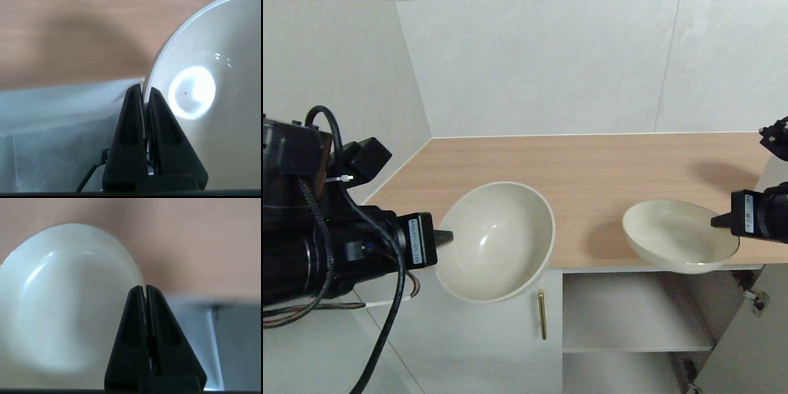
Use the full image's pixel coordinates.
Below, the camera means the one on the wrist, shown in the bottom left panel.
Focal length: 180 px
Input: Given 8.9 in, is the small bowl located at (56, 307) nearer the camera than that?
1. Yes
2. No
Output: 1. Yes
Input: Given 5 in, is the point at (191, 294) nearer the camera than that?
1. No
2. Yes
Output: 1. No
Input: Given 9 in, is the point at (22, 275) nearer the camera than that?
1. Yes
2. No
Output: 1. Yes
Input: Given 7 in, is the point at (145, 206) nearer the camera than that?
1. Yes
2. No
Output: 2. No
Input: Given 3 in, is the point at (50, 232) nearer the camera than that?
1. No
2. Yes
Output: 1. No
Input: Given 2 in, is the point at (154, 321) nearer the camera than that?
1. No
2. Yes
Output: 1. No
